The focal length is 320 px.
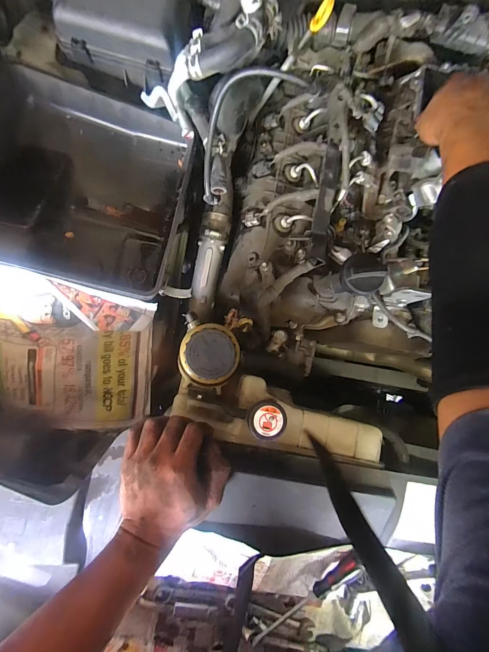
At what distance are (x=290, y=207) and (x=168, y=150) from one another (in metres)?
0.244

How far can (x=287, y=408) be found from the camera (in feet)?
1.448

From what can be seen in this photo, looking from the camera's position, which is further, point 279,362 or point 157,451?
point 279,362

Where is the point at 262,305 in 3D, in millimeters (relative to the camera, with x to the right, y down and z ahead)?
(28, -32, 496)

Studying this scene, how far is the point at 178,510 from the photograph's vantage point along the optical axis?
0.345m

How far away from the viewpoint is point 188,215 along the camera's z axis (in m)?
0.639

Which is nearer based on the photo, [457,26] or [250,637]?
[250,637]

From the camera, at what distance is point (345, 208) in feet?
1.735

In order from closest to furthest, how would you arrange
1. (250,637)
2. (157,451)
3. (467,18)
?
(157,451)
(250,637)
(467,18)

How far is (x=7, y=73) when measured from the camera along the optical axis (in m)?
0.495

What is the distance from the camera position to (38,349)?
51.5cm

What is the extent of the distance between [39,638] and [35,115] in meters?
0.714

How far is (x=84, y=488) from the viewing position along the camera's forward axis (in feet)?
1.324

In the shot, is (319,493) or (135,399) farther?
(135,399)

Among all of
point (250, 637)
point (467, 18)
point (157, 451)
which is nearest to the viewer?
point (157, 451)

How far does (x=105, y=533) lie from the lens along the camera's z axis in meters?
0.407

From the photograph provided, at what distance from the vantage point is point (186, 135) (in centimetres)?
45.3

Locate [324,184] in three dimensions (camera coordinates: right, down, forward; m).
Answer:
(0.129, -0.228, 0.512)

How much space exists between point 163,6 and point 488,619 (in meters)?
0.714

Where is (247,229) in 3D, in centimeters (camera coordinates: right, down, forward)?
(0.5, -17.3, 57.0)

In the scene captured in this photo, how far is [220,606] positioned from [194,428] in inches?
11.69

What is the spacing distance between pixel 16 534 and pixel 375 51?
0.996m

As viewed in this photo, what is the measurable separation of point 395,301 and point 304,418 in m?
0.211
